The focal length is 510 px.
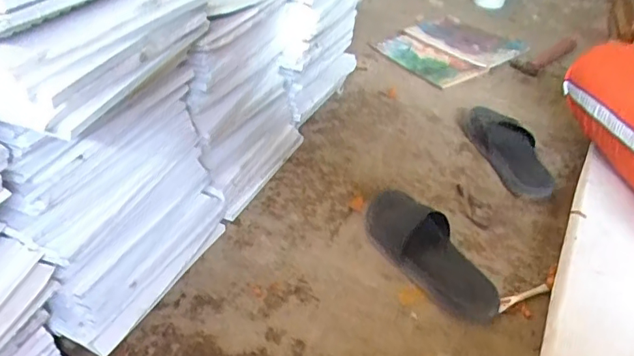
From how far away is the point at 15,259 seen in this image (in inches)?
21.68

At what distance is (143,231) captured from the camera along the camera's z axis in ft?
2.280

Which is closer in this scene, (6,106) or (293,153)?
(6,106)

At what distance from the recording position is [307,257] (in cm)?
83.1

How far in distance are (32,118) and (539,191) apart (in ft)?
2.836

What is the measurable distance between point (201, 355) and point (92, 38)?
0.426 metres

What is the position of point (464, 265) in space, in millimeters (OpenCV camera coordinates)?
(233, 138, 817)

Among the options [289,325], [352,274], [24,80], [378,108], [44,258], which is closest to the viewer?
[24,80]

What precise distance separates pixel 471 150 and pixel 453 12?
89.3 centimetres

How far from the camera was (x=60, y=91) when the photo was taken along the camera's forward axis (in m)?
0.453

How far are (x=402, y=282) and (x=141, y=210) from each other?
0.394 m

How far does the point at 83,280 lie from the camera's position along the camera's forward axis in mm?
611

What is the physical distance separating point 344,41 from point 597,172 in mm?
599

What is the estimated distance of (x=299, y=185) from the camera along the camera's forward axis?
3.126 ft

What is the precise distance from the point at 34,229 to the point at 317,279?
40.7 centimetres

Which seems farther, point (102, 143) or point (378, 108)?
point (378, 108)

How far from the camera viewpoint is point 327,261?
32.50 inches

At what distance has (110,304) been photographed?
66.0cm

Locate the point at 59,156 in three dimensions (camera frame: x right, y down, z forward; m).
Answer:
(-0.274, -0.023, 0.548)

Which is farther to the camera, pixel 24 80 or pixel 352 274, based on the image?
pixel 352 274

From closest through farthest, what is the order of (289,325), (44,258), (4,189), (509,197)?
(4,189) < (44,258) < (289,325) < (509,197)

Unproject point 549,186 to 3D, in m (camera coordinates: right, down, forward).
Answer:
(0.452, 0.016, 1.000)

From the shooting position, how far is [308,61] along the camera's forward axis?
1.025 meters
